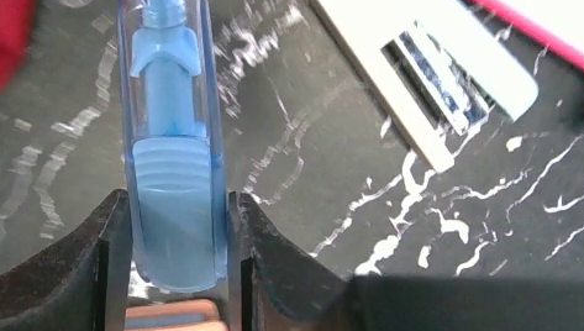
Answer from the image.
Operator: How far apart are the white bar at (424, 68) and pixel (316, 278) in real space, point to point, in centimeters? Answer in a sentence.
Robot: The straight-line distance between the white bar at (424, 68) and pixel (316, 278) is 16.3 cm.
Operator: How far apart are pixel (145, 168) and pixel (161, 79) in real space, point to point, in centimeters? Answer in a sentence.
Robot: The straight-line distance between pixel (145, 168) and pixel (161, 79) is 2.2 cm.
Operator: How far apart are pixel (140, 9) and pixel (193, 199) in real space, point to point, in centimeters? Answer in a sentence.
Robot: The straight-line distance between pixel (140, 9) and pixel (193, 199) is 4.7 cm.
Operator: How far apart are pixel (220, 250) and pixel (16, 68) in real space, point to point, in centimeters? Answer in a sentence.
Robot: The straight-line distance between pixel (220, 250) and pixel (16, 68) is 16.5 cm.
